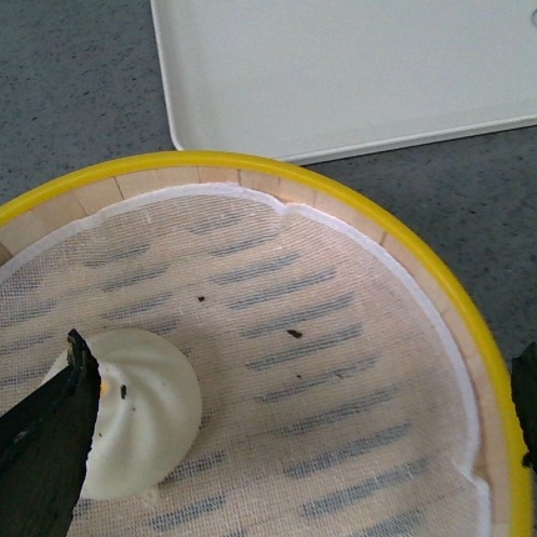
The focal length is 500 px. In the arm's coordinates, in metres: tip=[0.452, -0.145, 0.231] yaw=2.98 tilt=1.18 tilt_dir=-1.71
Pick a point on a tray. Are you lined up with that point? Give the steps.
Tray: at (381, 61)
Spot straight below the gripper: (291, 486)
Gap right in the image ≈ 0.069 m
Gap up in the image ≈ 0.260 m
Image right, in the arm's axes = (cos(yaw), sin(yaw)) = (cos(2.98), sin(2.98)) = (-0.987, 0.161)
Image up, in the arm's axes = (-sin(yaw), cos(yaw)) = (-0.161, -0.987)
Move = gap right * image right + gap up * image up = 0.069 * (-0.987, 0.161) + 0.260 * (-0.161, -0.987) = (-0.110, -0.246) m
Target = tip + move = (0.452, -0.145) + (-0.110, -0.246) = (0.342, -0.391) m
Distance to move = sqrt((-0.110)^2 + (-0.246)^2) = 0.269 m
Lined up (within 0.02 m)? 0.269 >= 0.02, so no
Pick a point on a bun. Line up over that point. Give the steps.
Bun: at (141, 417)
Spot straight below the gripper: (291, 486)
Gap right in the image ≈ -0.047 m
Gap up in the image ≈ 0.013 m
Image right, in the arm's axes = (cos(yaw), sin(yaw)) = (cos(2.98), sin(2.98)) = (-0.987, 0.161)
Image up, in the arm's axes = (-sin(yaw), cos(yaw)) = (-0.161, -0.987)
Move = gap right * image right + gap up * image up = -0.047 * (-0.987, 0.161) + 0.013 * (-0.161, -0.987) = (0.044, -0.020) m
Target = tip + move = (0.452, -0.145) + (0.044, -0.020) = (0.496, -0.165) m
Distance to move = sqrt(0.044^2 + (-0.020)^2) = 0.048 m
Lined up already (within 0.02 m)? 0.048 >= 0.02, so no
